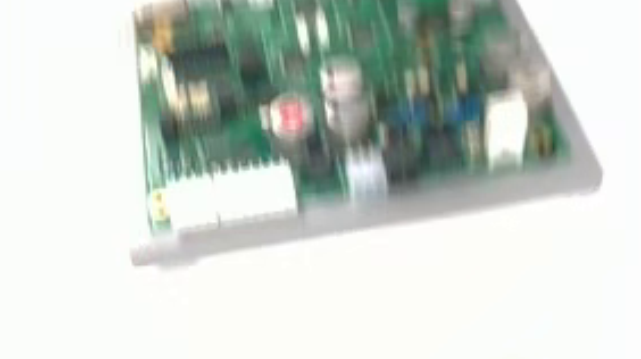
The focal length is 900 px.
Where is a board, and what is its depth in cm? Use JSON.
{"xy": [314, 101], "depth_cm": 39.6}
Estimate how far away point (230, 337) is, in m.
0.506
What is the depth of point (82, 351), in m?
0.507
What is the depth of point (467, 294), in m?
0.512
